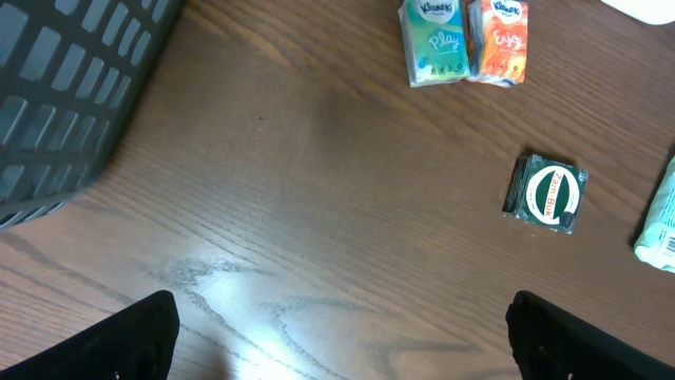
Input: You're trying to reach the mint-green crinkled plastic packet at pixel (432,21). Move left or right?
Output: right
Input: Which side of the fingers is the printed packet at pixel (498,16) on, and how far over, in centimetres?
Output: right: 14.1
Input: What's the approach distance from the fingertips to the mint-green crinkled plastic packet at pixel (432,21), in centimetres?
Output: 26.4
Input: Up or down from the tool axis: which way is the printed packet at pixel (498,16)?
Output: up
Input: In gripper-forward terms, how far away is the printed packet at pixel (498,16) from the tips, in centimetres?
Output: 26.9
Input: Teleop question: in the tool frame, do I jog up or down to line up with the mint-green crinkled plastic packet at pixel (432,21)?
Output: up
